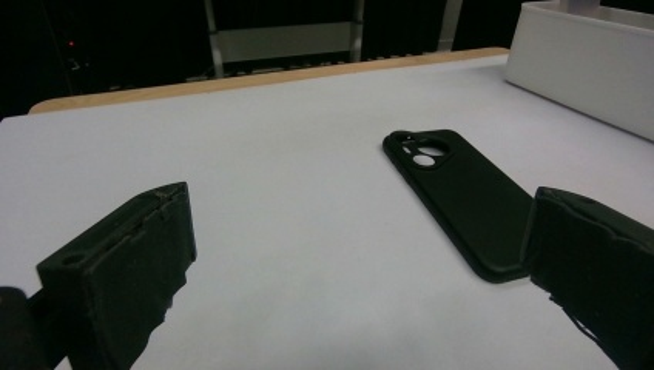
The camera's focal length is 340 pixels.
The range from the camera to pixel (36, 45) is 41.3 in.
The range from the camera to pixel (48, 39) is 41.6 in.
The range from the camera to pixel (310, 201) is 9.7 in.
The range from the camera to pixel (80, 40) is 63.7 in.
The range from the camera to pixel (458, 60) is 21.1 in.
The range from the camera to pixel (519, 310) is 7.1 in.
